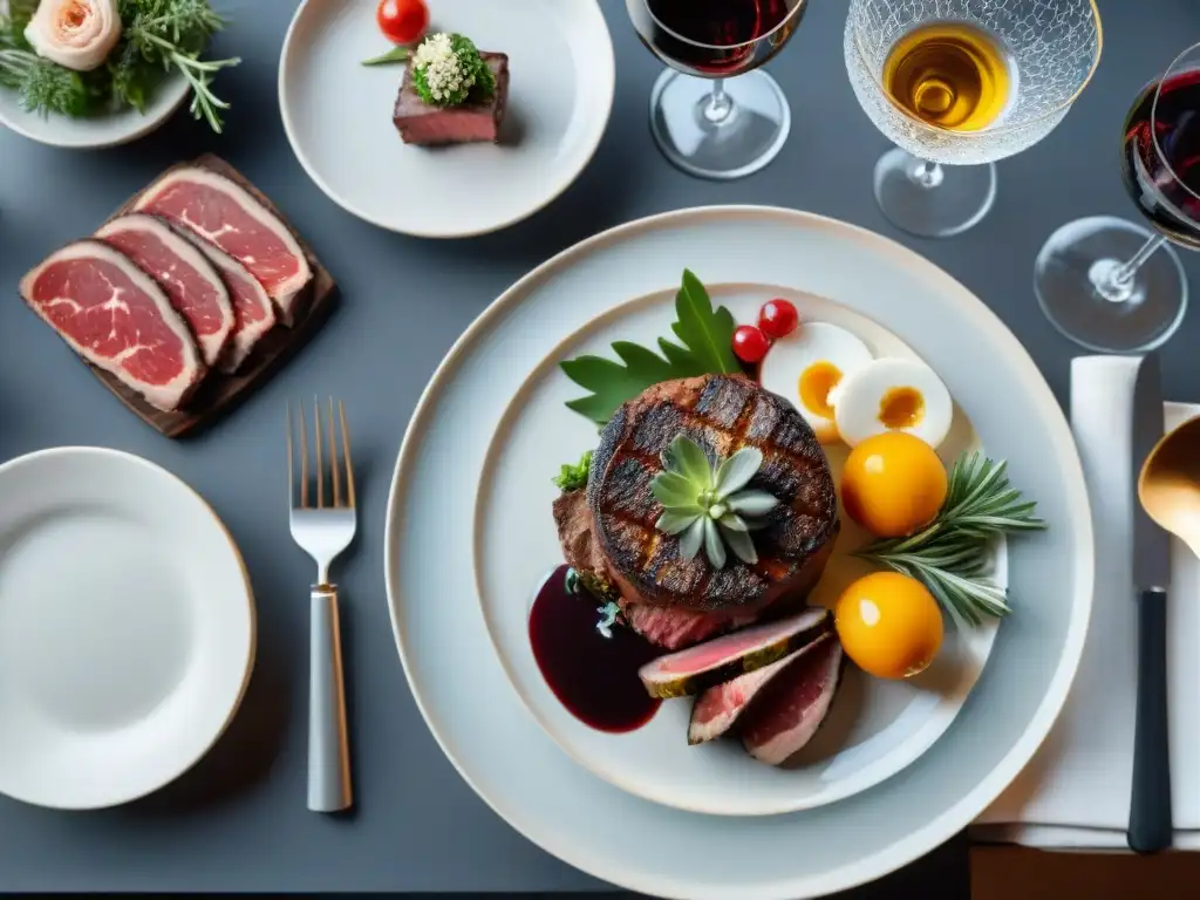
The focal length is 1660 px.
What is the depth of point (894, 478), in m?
0.734
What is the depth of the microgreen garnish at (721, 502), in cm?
70.9
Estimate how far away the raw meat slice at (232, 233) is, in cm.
81.2
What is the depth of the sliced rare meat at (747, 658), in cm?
73.7
